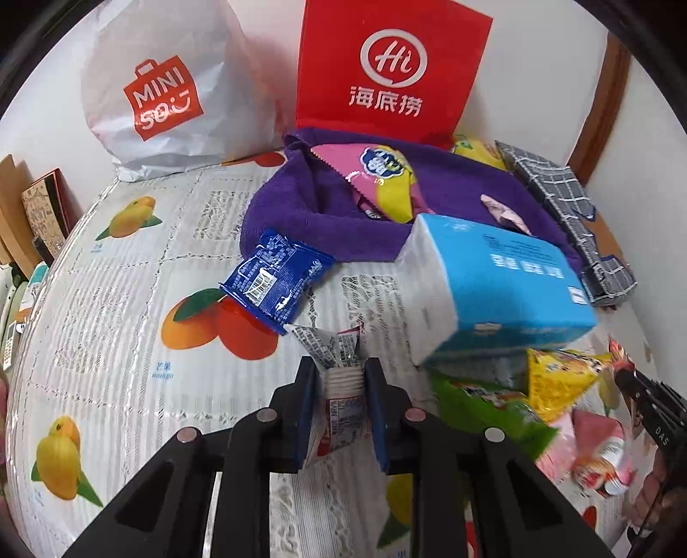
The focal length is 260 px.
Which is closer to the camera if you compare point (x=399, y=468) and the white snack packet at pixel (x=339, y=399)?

Point (x=399, y=468)

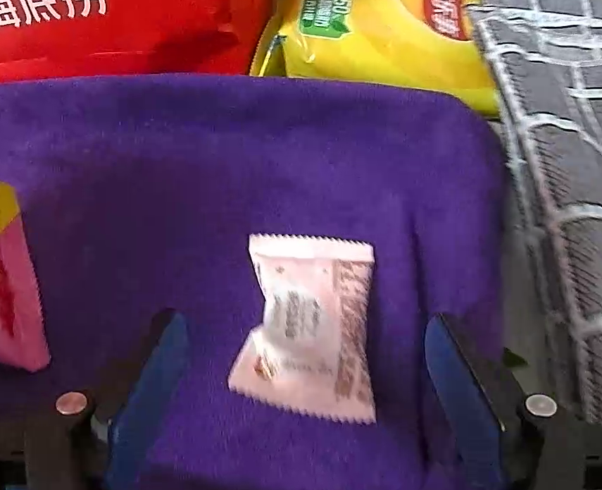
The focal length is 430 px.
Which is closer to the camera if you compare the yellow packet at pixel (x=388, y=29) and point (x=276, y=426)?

Point (x=276, y=426)

